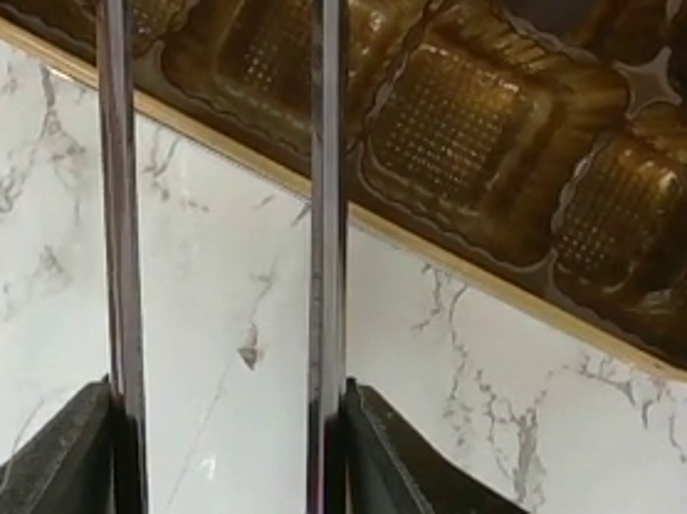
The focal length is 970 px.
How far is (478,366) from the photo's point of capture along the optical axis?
247 mm

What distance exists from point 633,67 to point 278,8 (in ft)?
0.275

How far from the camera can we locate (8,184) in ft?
0.759

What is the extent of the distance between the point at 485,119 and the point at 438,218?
0.026m

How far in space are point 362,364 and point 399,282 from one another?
2.2 centimetres

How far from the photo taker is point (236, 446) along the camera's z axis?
0.794 ft

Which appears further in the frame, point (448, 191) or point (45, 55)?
point (448, 191)

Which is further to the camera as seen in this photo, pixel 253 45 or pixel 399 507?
pixel 253 45

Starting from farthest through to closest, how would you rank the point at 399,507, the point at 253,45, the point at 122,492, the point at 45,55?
the point at 253,45, the point at 45,55, the point at 122,492, the point at 399,507

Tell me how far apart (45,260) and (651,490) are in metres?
0.164

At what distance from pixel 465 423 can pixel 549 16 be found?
0.102 metres

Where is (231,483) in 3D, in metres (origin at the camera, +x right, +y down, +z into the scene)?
(-0.029, 0.057, 0.243)

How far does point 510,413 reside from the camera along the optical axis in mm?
249

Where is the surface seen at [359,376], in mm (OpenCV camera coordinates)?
(4, 30, 244)

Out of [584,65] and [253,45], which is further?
[253,45]

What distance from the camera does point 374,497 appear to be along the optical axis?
0.365ft

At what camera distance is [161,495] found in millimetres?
241

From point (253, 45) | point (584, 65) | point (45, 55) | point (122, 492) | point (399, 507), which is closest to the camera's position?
point (399, 507)

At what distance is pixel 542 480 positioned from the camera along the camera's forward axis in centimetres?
25.1

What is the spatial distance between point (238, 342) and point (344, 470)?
105mm

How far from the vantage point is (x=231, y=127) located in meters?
0.181

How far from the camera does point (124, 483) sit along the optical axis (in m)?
0.135

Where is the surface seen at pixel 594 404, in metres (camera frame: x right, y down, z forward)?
(0.063, 0.037, 0.251)
